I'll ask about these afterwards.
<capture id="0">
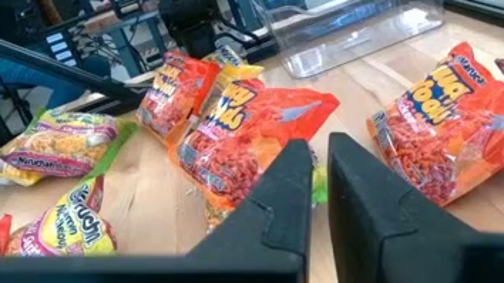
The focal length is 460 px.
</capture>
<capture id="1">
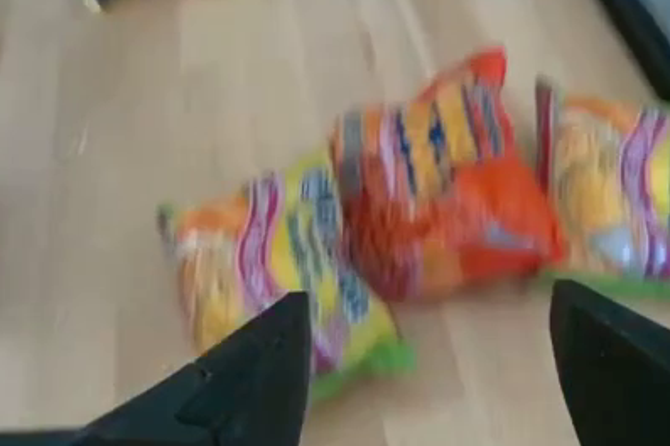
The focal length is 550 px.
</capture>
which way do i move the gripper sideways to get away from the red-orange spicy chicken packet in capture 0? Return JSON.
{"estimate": "left"}
